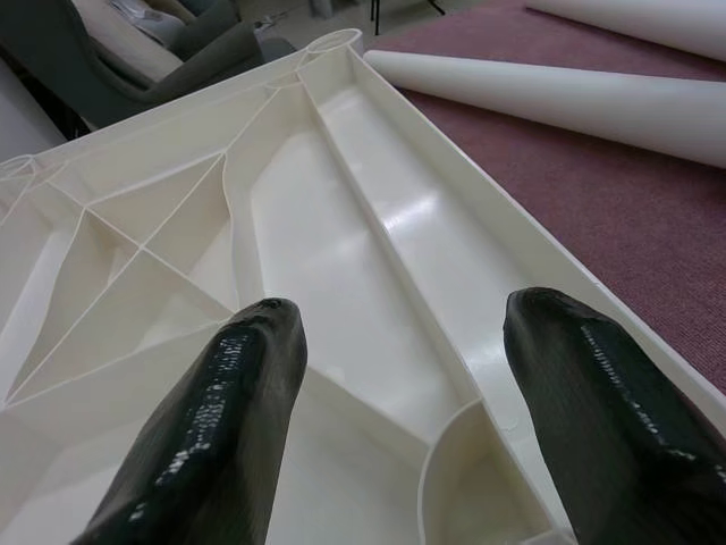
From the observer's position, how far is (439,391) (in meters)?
0.14

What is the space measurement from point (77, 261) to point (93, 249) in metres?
0.02

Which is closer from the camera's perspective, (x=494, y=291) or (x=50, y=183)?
(x=494, y=291)

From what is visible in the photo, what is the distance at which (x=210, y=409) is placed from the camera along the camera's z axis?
0.06 metres

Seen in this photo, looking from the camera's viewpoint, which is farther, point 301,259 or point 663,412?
point 301,259

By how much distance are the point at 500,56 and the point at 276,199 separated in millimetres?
221

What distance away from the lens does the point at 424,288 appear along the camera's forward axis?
170 mm

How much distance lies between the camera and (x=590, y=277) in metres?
0.14

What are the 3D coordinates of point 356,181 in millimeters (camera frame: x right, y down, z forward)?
(-5, -48, 249)

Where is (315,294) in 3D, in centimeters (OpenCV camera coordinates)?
(-2.1, 1.0, 19.6)

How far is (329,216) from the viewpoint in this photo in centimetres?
24.1

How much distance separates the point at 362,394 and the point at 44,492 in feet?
0.39

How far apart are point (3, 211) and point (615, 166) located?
1.487ft

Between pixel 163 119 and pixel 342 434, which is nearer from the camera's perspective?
pixel 342 434

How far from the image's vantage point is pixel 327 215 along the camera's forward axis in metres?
0.24

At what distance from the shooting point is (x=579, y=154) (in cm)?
23.0

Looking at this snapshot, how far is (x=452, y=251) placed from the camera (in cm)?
18.4

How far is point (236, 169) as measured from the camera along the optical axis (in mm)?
285

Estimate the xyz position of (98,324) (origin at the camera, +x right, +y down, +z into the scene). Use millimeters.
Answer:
(-118, 23, 202)

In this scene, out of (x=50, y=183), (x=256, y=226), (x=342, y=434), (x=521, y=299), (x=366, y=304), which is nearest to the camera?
(x=521, y=299)

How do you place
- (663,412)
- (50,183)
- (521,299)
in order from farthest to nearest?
(50,183) → (521,299) → (663,412)

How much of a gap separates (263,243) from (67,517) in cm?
13.9

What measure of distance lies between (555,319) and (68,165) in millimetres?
414
